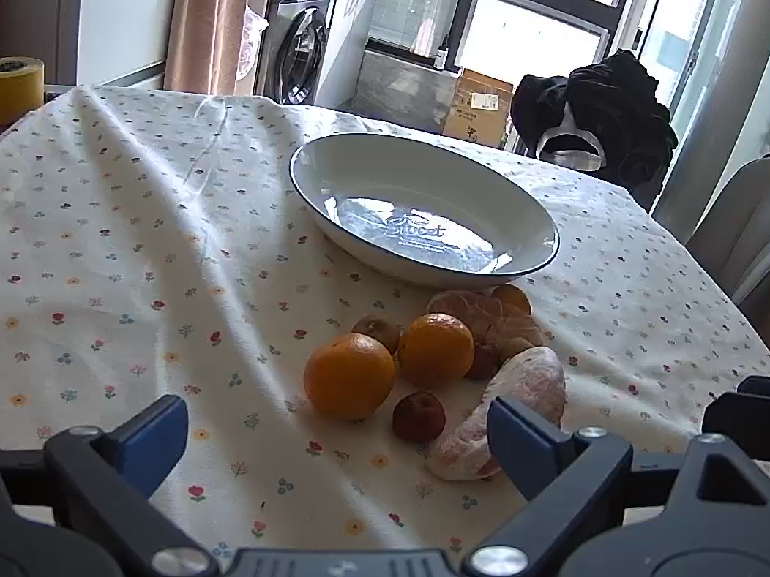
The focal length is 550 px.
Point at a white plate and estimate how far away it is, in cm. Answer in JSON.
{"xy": [421, 213], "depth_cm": 43.9}
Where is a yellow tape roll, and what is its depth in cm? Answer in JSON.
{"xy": [10, 84], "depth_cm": 42.9}
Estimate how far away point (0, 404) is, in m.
0.21
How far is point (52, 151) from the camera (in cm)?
39.9
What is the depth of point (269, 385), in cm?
24.6
